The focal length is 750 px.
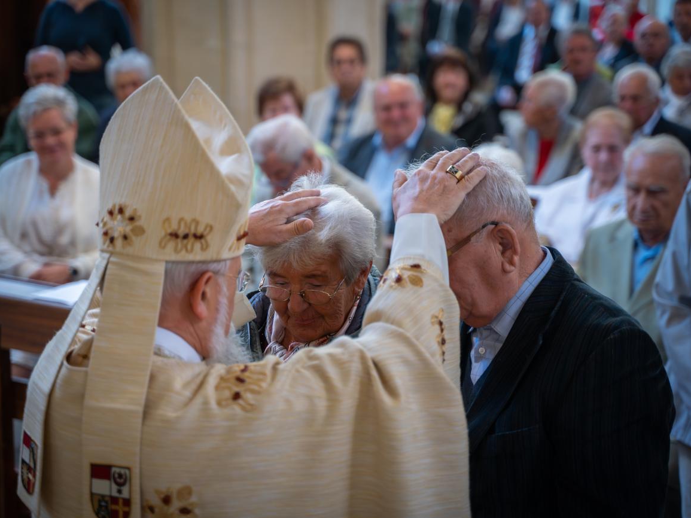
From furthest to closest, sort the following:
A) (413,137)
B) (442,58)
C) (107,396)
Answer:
(442,58), (413,137), (107,396)

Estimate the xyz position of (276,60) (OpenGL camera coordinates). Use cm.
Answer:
(-81, 233, -885)

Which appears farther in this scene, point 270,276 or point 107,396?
point 270,276

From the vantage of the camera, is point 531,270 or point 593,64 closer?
point 531,270

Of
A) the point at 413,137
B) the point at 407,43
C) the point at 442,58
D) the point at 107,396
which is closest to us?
the point at 107,396

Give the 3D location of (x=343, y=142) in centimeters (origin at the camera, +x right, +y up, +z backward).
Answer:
(-2, 103, -666)

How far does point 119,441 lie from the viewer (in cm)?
137

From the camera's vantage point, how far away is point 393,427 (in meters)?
1.42

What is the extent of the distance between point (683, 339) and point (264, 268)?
161 cm

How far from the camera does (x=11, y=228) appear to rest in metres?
4.26

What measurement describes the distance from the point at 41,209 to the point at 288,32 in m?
5.18

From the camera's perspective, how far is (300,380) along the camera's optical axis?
1.44 meters

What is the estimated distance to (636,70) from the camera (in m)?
5.18

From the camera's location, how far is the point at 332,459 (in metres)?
1.42

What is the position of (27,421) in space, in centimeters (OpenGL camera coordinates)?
(-65, -33, -154)

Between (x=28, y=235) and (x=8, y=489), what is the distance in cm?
185

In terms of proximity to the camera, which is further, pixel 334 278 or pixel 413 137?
pixel 413 137

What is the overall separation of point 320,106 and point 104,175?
554cm

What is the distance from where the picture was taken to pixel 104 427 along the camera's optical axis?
1.38 meters

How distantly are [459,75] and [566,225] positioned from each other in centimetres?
286

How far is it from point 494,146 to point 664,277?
188 cm

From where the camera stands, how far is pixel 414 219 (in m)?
1.62

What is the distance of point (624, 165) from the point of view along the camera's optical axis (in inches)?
146
